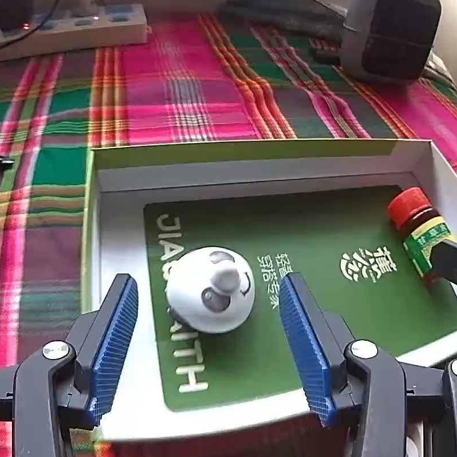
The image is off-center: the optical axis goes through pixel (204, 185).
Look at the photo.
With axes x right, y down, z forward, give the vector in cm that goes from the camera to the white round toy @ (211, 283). [0.2, 4.0, 15.2]
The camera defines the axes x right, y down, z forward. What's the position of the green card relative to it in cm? [8.1, 2.8, 20.4]
